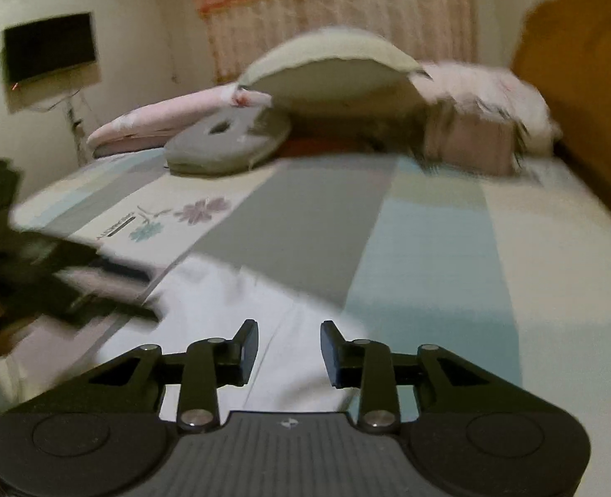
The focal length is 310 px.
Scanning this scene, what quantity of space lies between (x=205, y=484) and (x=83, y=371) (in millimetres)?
281

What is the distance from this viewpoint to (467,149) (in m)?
0.547

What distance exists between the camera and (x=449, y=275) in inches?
11.90

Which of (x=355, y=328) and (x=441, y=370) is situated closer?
(x=441, y=370)

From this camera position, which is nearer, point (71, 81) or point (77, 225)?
point (77, 225)

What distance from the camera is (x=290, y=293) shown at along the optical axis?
29.6 centimetres

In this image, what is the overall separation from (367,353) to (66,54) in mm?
2333

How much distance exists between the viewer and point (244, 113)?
0.780 m

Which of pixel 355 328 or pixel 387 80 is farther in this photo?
pixel 387 80

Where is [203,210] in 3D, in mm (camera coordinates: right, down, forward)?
(-178, -68, 519)

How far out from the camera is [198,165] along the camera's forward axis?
67.3 cm

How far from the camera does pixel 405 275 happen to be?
310 millimetres

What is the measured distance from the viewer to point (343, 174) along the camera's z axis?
575mm

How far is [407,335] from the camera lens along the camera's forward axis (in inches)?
9.60

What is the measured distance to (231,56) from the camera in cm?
237.4

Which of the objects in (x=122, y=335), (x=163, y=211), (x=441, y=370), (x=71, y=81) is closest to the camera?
(x=441, y=370)

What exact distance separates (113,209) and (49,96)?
166.4 cm

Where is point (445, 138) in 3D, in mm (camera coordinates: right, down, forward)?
(297, -231, 573)

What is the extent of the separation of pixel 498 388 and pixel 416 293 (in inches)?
9.28

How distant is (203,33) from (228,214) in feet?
9.221

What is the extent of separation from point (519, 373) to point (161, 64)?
9.877 ft

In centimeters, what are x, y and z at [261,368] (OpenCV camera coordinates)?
(-3.1, 8.8, 21.2)

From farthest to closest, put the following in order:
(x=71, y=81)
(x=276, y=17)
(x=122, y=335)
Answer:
(x=276, y=17) → (x=71, y=81) → (x=122, y=335)
